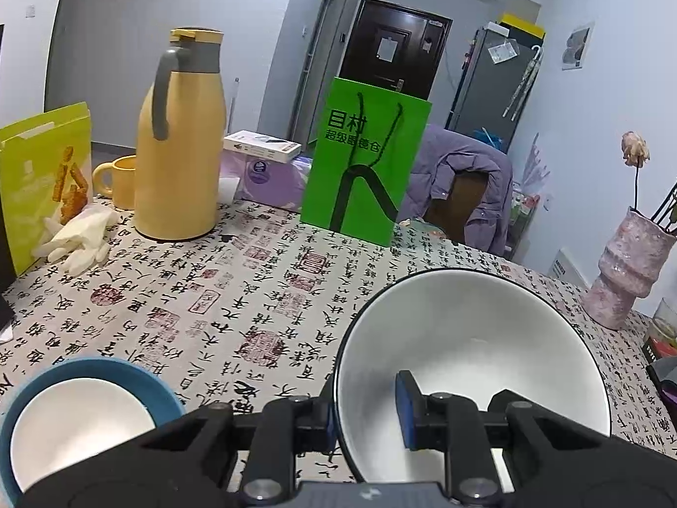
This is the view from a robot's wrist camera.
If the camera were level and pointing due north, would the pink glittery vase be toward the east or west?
east
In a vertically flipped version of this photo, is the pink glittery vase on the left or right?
right
